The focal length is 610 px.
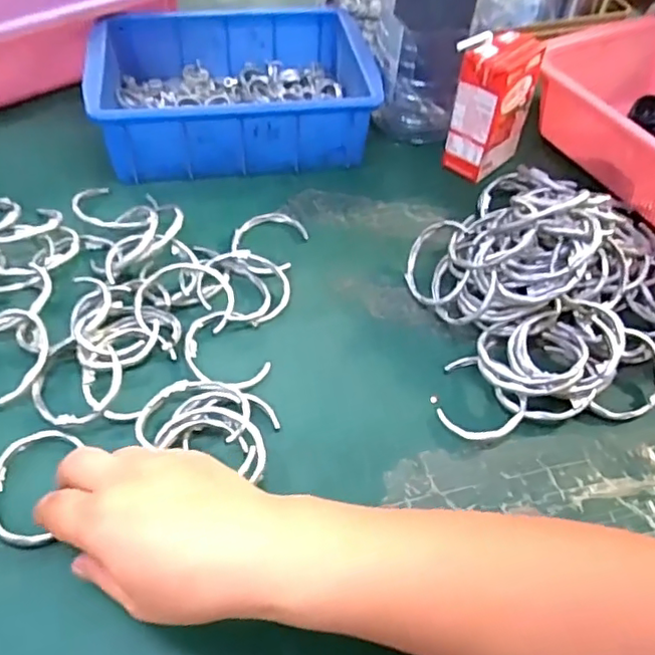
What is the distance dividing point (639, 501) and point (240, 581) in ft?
0.824

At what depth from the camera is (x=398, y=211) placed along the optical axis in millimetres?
524

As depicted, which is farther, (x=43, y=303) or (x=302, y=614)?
(x=43, y=303)

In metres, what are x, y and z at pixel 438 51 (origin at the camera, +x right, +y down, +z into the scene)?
(0.101, -0.251, 0.554)

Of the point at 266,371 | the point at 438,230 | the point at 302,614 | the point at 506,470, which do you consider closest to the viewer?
the point at 302,614

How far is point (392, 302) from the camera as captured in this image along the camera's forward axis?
0.456m

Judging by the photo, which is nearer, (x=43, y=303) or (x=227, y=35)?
(x=43, y=303)

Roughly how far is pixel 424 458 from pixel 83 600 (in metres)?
0.204

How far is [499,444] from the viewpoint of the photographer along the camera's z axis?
382mm

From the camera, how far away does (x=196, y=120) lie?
493 mm

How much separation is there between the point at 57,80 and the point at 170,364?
338 millimetres

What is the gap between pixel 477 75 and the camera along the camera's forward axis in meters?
0.488

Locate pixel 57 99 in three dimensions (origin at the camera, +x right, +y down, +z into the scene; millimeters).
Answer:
(-271, -229, 610)

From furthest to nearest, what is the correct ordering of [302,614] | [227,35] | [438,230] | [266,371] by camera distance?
[227,35] → [438,230] → [266,371] → [302,614]

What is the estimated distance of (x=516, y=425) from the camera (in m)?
0.384

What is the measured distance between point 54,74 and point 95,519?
18.41 inches

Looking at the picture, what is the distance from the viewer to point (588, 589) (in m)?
0.247

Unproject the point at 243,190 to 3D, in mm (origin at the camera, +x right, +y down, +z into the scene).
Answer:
(-73, -119, 526)

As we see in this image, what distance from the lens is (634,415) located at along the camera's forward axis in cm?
40.2

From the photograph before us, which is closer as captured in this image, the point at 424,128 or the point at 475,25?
the point at 475,25

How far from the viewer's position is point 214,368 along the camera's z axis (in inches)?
16.11

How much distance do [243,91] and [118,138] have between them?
155 millimetres

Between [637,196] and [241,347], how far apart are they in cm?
35.5
